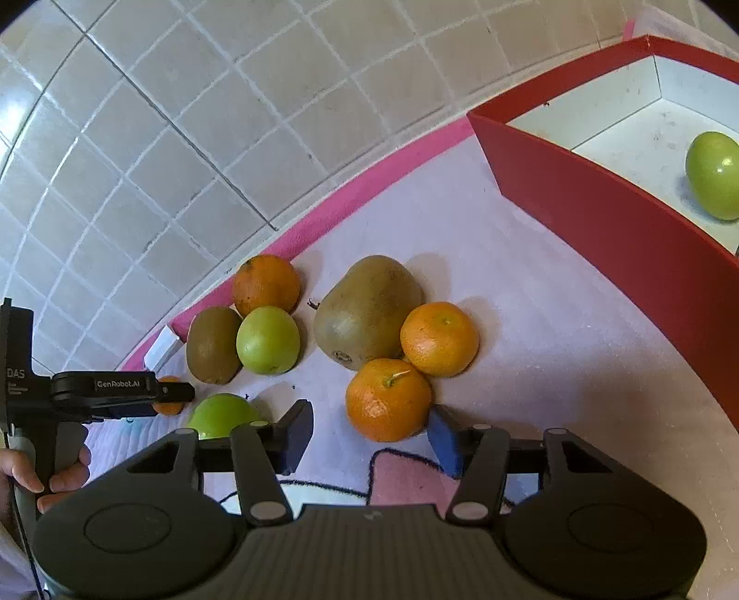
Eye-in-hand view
**Question:** Dragging both straight at the camera, does the green apple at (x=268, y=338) reach it before the orange at (x=388, y=396)? Format: JSON
**Answer:** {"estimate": "no"}

**Question:** Lowering the maximum range of a depth filter until one of the green apple or the orange at (x=388, y=396) is dropped, which goes first? Format: JSON
**Answer:** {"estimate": "the green apple"}

**Question:** To line the green apple up vertically with the orange at (x=388, y=396) in the picture, must the green apple slide to the right? Format: JSON
**Answer:** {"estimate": "yes"}

**Question:** Would light from a torch held at the orange at (x=388, y=396) have to travel right or left across the picture to reach the green apple? Format: JSON
**Answer:** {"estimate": "left"}

